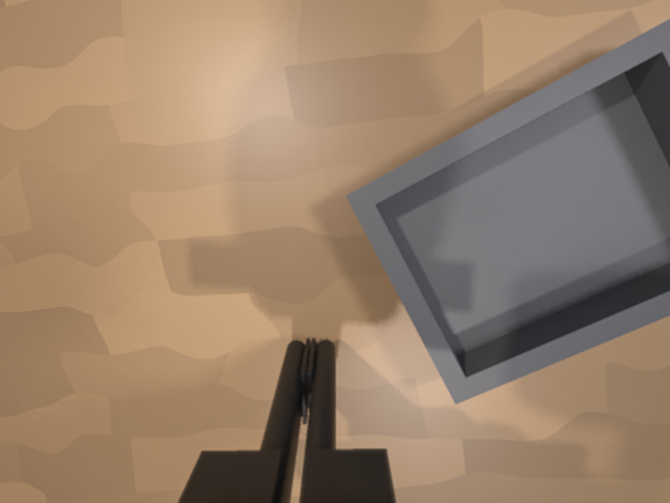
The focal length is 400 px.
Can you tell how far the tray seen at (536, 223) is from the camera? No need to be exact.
About 13 centimetres from the camera.
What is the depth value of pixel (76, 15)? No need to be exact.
Roughly 15 centimetres from the viewpoint.
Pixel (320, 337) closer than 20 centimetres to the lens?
Yep.
